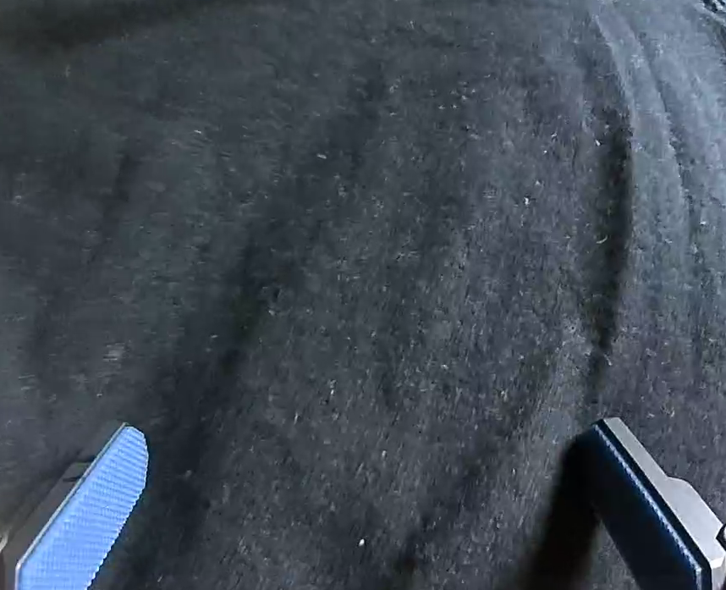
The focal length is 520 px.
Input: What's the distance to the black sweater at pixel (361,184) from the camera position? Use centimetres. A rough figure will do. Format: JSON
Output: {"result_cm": 14}
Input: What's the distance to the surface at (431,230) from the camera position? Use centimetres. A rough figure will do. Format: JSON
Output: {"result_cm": 13}
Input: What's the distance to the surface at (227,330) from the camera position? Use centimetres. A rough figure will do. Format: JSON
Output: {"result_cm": 12}
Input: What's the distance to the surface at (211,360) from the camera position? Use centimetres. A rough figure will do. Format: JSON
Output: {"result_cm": 12}
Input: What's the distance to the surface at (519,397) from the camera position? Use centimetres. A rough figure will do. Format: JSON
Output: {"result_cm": 11}
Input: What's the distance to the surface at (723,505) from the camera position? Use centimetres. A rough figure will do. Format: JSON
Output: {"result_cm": 10}
